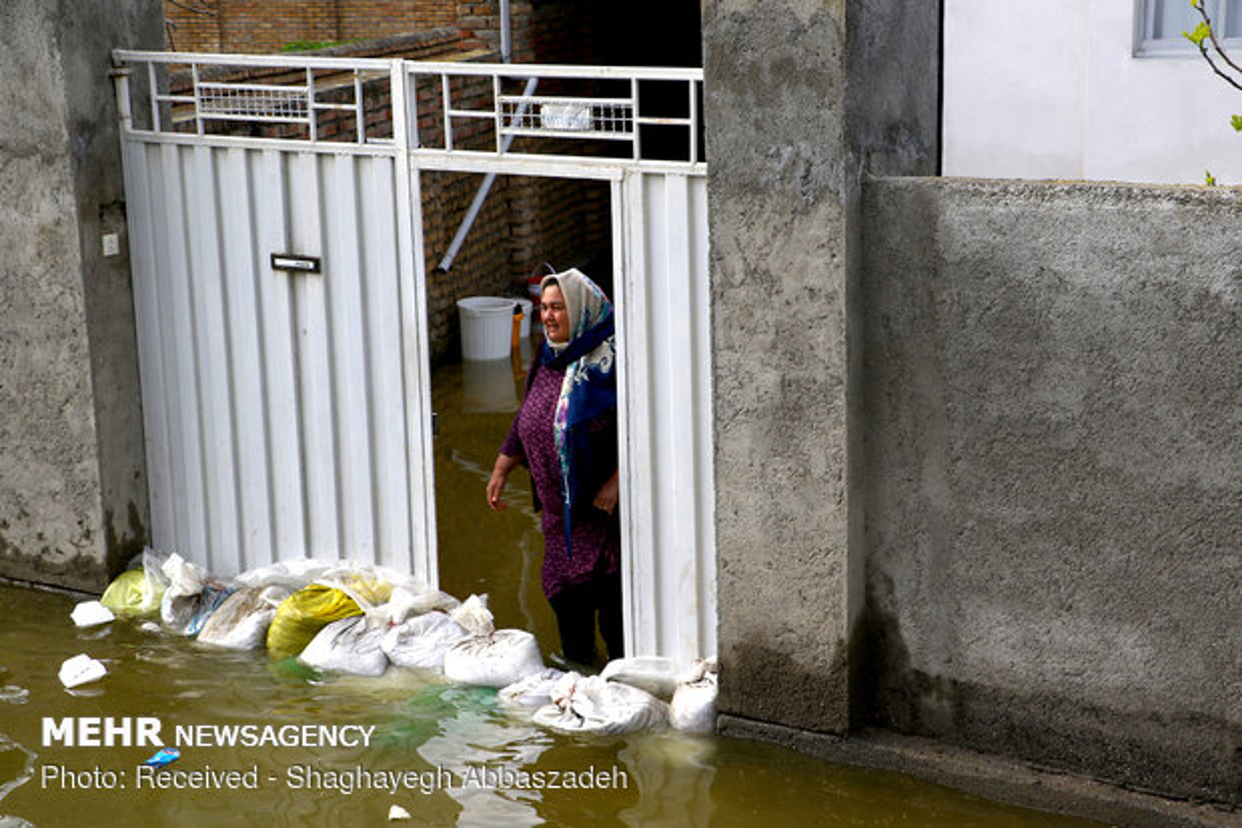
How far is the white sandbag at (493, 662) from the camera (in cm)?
609.8
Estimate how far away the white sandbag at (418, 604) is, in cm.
641.0
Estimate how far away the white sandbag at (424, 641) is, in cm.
626.6
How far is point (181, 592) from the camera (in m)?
6.82
